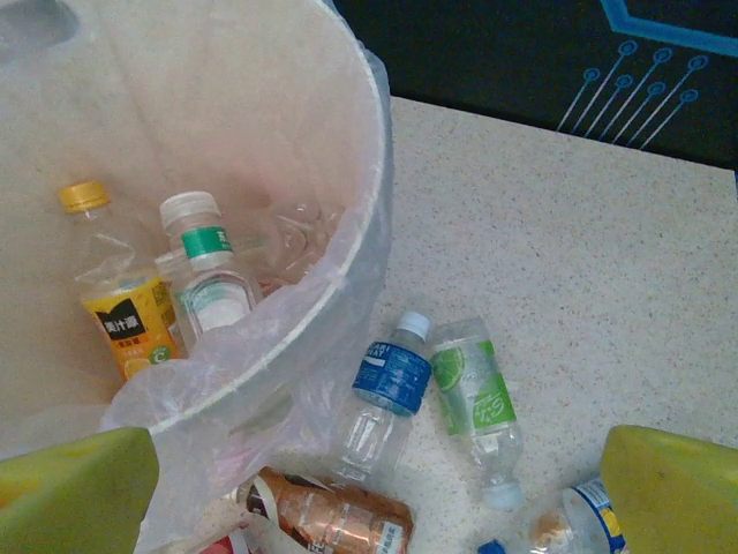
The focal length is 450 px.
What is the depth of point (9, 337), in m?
0.277
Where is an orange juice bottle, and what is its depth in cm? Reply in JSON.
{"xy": [121, 289], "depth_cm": 33.1}
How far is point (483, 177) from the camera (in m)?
0.545
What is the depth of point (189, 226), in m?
0.313
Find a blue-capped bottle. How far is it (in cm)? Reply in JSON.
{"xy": [375, 420], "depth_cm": 37.5}
